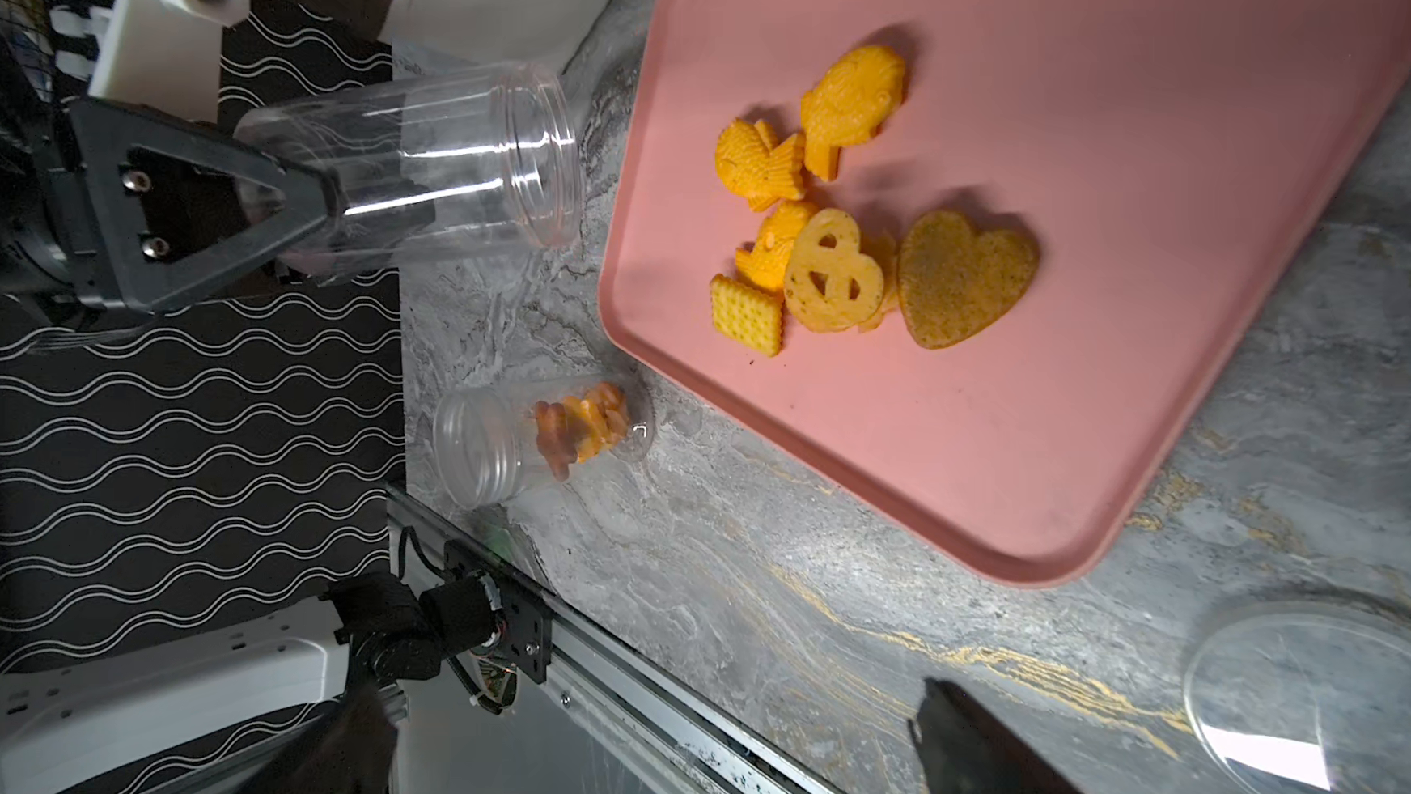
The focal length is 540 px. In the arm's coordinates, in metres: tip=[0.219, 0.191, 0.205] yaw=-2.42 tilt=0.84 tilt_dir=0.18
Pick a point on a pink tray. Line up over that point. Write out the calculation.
Pink tray: pixel (1154, 86)
Where the gripper would land: (976, 511)
Error right in the picture ≈ 0.051 m
Error up in the picture ≈ 0.147 m
Picture right, in the arm's axes = (cos(yaw), sin(yaw)) = (cos(-2.42), sin(-2.42)) = (-0.751, -0.661)
Picture up, in the arm's axes = (-sin(yaw), cos(yaw)) = (0.661, -0.751)
Move = error right * picture right + error up * picture up = 0.051 * (-0.751, -0.661) + 0.147 * (0.661, -0.751) = (0.059, -0.144) m
Target = tip + move = (0.219, 0.191) + (0.059, -0.144) = (0.278, 0.047) m
Length of the move = sqrt(0.059^2 + (-0.144)^2) = 0.156 m
Lined up before moving (within 0.02 m)? 0.156 >= 0.02, so no
